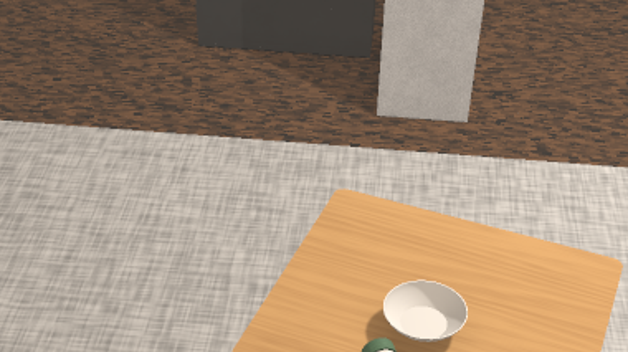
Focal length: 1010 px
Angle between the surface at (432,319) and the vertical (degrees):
89
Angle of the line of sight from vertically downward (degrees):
54
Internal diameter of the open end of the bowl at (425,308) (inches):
3
